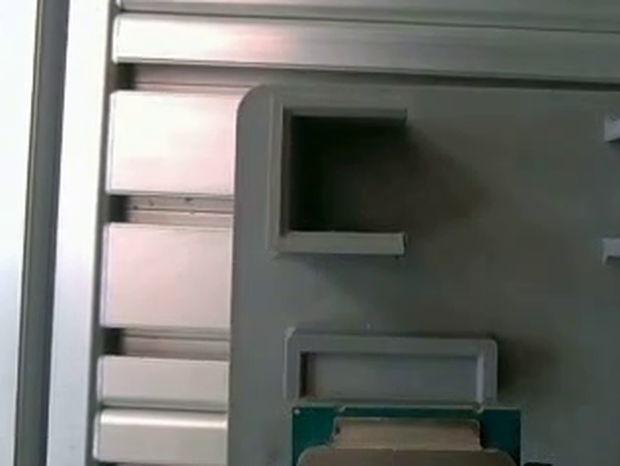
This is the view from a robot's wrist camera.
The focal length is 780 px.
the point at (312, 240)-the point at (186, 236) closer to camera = point at (312, 240)
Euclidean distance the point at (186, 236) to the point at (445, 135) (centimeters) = 8
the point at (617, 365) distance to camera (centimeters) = 22
